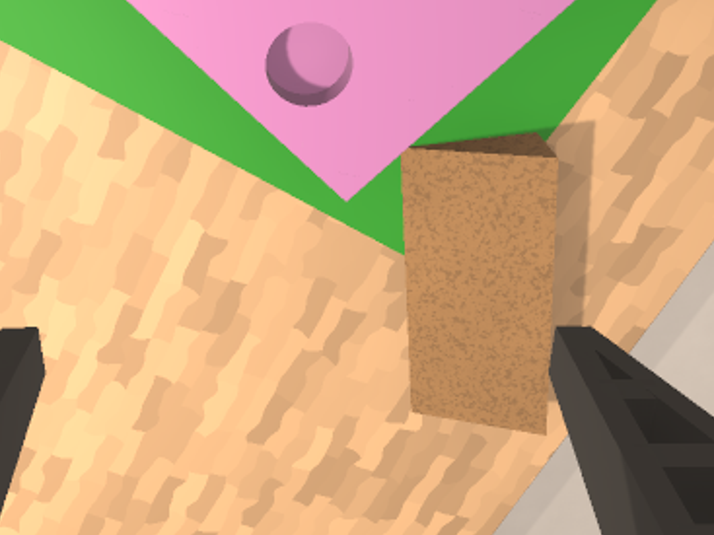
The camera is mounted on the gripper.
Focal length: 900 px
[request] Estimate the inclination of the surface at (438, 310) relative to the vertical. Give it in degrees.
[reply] about 65 deg
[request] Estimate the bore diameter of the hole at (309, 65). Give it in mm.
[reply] about 34 millimetres
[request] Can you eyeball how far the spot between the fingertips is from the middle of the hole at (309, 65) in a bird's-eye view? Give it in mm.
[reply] about 49 millimetres
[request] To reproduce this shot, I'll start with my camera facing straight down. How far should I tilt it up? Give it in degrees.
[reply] about 32 deg
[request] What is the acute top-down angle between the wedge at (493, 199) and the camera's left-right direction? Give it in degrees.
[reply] about 87 deg
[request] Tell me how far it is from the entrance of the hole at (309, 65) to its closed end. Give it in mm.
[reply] about 14 millimetres
